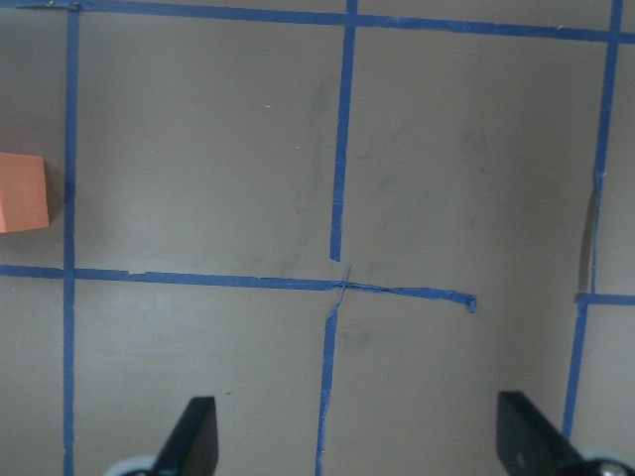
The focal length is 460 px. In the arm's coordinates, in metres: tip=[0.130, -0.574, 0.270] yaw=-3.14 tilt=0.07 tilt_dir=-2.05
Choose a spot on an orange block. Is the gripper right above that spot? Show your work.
Orange block: pixel (23, 183)
Spot straight below the gripper: (326, 290)
Error right in the picture ~ -0.252 m
Error up in the picture ~ 0.100 m
Picture right, in the arm's axes = (cos(yaw), sin(yaw)) = (cos(-3.14), sin(-3.14)) = (-1.000, -0.002)
Picture up, in the arm's axes = (-sin(yaw), cos(yaw)) = (0.002, -1.000)
Move = error right * picture right + error up * picture up = -0.252 * (-1.000, -0.002) + 0.100 * (0.002, -1.000) = (0.252, -0.099) m
Goal = tip + move = (0.130, -0.574) + (0.252, -0.099) = (0.382, -0.673) m
Distance to move = sqrt(0.252**2 + (-0.099)**2) = 0.271 m
Lined up (within 0.02 m)? 0.271 >= 0.02, so no
